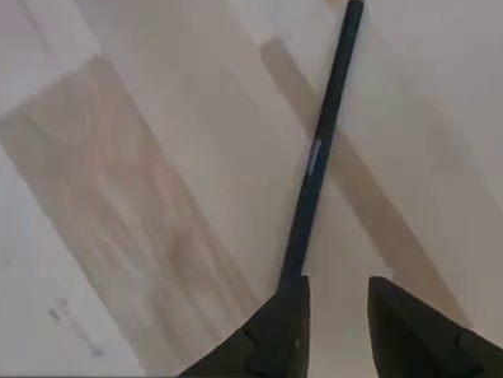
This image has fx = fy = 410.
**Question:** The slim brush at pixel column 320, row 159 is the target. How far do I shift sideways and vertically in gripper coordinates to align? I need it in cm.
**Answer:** The gripper should go 0.5 cm left and 2.9 cm up.

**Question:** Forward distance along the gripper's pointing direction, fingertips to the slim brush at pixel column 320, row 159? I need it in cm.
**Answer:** 4.1 cm from the fingertips.

